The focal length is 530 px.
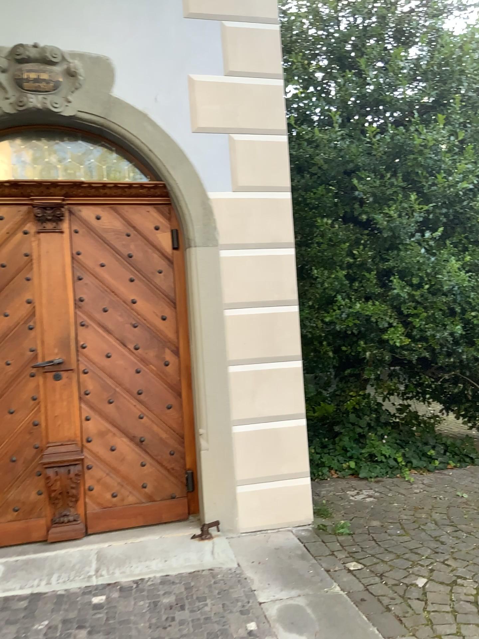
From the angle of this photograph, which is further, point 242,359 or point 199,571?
point 242,359

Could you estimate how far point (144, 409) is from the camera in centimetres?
340

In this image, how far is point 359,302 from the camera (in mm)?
4281

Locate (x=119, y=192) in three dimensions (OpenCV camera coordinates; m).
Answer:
(-0.75, -0.76, 3.38)

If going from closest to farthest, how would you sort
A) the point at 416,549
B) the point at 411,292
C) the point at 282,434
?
the point at 416,549, the point at 282,434, the point at 411,292

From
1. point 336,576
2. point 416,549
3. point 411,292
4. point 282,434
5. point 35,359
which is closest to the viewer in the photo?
point 336,576

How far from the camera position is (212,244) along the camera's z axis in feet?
11.0

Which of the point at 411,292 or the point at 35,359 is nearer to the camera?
the point at 35,359

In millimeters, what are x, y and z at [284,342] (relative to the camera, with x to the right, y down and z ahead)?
(297, 190, 3449)

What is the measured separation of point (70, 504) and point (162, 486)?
0.56m

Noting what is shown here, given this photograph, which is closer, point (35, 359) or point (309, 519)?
point (35, 359)

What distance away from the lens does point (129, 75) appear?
3324mm

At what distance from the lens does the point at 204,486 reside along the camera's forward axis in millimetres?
3271

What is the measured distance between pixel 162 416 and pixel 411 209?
233 cm

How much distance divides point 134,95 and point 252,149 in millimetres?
807

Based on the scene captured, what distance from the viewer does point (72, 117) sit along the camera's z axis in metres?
3.22

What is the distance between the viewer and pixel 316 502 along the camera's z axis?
3951 millimetres

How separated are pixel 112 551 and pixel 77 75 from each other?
2818 mm

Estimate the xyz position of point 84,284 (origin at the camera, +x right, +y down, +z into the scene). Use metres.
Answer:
(-0.96, -0.18, 3.36)

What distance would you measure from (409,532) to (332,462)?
1421mm

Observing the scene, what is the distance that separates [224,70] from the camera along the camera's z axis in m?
3.49

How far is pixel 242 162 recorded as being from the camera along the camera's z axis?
11.4 feet

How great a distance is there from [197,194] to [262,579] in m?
2.23
